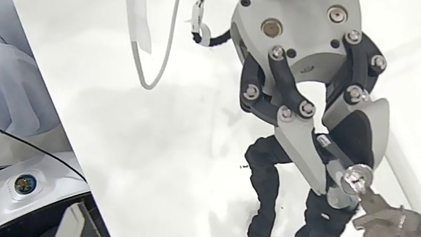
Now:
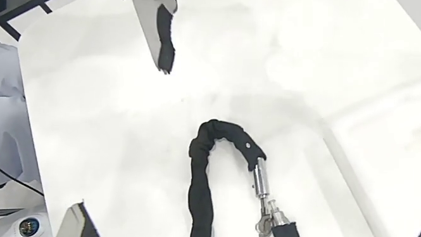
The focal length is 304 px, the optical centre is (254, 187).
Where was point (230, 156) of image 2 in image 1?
hidden
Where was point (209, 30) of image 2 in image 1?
out of view
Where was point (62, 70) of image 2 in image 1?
[68, 10]
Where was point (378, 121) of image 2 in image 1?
[403, 74]
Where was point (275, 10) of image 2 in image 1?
out of view
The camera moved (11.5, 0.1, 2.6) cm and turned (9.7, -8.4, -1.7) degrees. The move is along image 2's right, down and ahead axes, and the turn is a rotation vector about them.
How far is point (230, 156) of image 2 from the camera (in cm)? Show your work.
Same point in image 1: hidden, so can't triangulate
Depth: about 41.5 cm
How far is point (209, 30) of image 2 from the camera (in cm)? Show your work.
Same point in image 1: out of view, so can't triangulate
Depth: about 47.5 cm
